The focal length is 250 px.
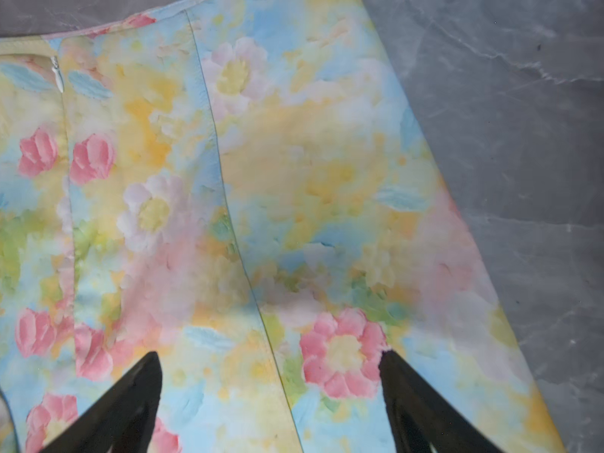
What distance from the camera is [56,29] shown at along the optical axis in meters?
0.159

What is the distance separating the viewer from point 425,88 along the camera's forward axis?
0.161m

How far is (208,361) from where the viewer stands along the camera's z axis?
14.7 centimetres

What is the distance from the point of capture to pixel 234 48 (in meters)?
0.160

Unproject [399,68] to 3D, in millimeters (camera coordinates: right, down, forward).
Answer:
(59, -91, 162)

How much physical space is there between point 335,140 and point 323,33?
0.067m

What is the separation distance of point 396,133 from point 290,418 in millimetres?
166

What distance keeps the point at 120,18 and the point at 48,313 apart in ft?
0.638

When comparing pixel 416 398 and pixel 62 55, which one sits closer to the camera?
pixel 416 398

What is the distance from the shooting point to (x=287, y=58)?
0.526ft

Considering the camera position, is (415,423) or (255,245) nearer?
(415,423)

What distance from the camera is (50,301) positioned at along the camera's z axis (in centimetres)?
14.6

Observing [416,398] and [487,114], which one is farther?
[487,114]

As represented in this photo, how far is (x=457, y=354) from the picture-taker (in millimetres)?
151

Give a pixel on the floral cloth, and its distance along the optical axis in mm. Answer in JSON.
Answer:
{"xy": [191, 195], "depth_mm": 153}

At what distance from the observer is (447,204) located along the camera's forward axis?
0.157m

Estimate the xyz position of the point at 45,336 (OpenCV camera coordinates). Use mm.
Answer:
(-165, 66, 145)

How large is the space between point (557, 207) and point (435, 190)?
0.063 metres
